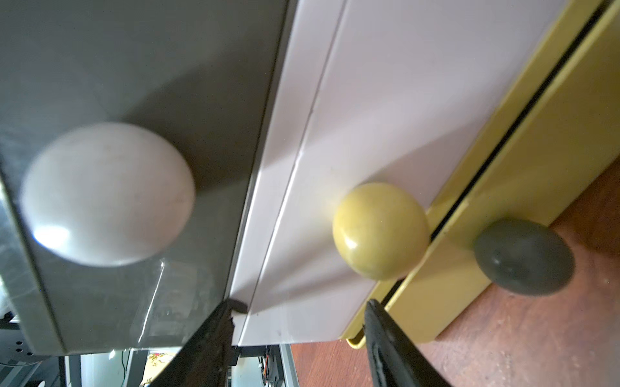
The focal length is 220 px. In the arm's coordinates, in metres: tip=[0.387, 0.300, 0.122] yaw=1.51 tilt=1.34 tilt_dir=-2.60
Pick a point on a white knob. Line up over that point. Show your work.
White knob: pixel (108, 194)
Going straight down, the gripper lands at: (447, 313)
Offset right in the image ≈ 0.046 m, ignoring height (the point only appears left of the landing spot because of the viewpoint)
Offset up in the image ≈ 0.023 m
Image right, in the arm's axes = (cos(yaw), sin(yaw)) = (cos(1.51), sin(1.51)) = (0.061, 0.998)
Image up, in the arm's axes = (-sin(yaw), cos(yaw)) = (-0.998, 0.061)
Move = offset right × image right + offset up × image up = 0.046 × (0.061, 0.998) + 0.023 × (-0.998, 0.061) = (-0.020, 0.047) m
Goal = tip + move = (0.387, 0.300) + (-0.020, 0.047) = (0.367, 0.347) m
Length of the move = √((-0.020)² + 0.047²) = 0.051 m
Already lined up (within 0.02 m)? 0.051 ≥ 0.02, so no
